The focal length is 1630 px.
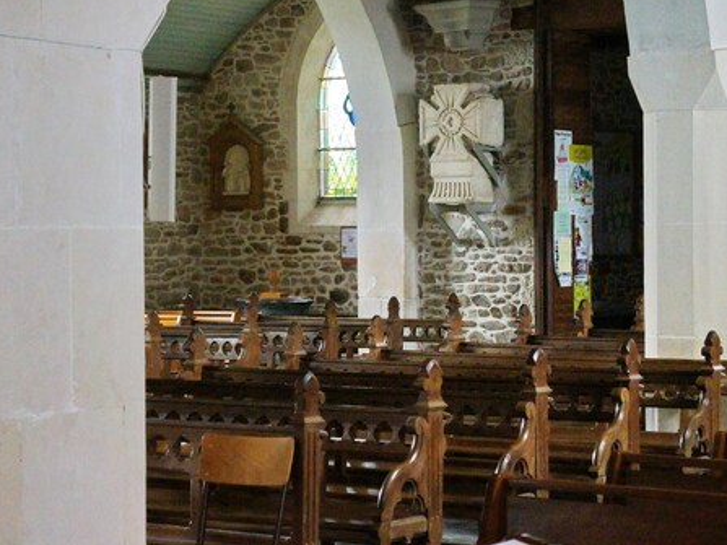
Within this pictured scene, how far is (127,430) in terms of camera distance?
15.9 ft

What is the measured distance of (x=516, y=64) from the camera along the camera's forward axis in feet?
48.5

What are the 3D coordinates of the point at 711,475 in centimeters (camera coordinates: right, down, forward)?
(123, 72, 580)

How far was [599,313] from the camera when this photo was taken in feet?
57.1

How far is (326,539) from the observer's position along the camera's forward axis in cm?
634

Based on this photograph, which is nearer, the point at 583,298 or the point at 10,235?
the point at 10,235

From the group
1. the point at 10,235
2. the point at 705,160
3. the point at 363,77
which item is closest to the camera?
the point at 10,235

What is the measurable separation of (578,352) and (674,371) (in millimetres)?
2061

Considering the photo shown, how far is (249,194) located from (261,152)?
0.48 metres

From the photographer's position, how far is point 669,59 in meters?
9.74

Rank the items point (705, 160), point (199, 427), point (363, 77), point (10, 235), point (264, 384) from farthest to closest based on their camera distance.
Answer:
point (363, 77) > point (705, 160) > point (264, 384) > point (199, 427) > point (10, 235)

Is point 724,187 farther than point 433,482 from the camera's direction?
Yes

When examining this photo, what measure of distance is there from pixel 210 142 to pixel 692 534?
13.7 metres

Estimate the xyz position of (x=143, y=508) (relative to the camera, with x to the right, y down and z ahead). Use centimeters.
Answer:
(-66, 71, 493)

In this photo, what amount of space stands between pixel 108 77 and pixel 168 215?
39.5 feet

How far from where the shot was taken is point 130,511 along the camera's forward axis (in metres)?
4.88

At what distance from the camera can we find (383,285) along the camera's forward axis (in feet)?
48.8

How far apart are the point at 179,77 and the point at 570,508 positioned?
13359 millimetres

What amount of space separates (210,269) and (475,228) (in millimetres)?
4279

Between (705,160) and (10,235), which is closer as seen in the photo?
(10,235)

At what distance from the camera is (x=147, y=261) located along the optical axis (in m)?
17.3

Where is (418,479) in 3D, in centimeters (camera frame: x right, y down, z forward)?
(21, 77, 613)

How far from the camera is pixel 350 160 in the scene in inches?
696
